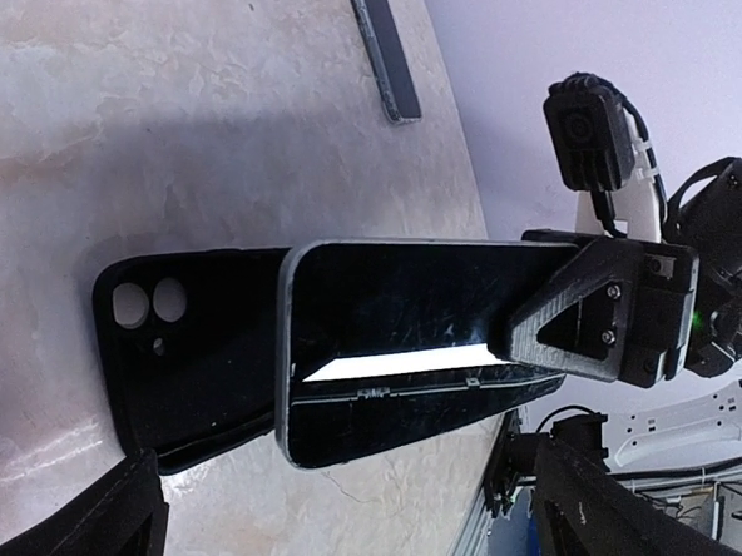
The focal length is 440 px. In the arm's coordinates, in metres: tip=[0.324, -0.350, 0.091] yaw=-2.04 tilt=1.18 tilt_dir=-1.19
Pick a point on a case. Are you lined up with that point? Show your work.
Case: pixel (191, 343)
Spot straight below the gripper: (146, 443)
Offset right in the image ≈ 0.016 m
Offset up in the image ≈ 0.039 m
Image right, in the arm's axes = (cos(yaw), sin(yaw)) = (cos(-2.04), sin(-2.04)) = (-0.452, -0.892)
Image up, in the arm's axes = (-sin(yaw), cos(yaw)) = (0.892, -0.452)
Move = offset right × image right + offset up × image up = 0.016 × (-0.452, -0.892) + 0.039 × (0.892, -0.452) = (0.028, -0.032) m
Goal = tip + move = (0.324, -0.350) + (0.028, -0.032) = (0.352, -0.382) m
Distance to move = √(0.028² + (-0.032)²) = 0.043 m
Lined up (within 0.02 m)? 0.043 ≥ 0.02, so no
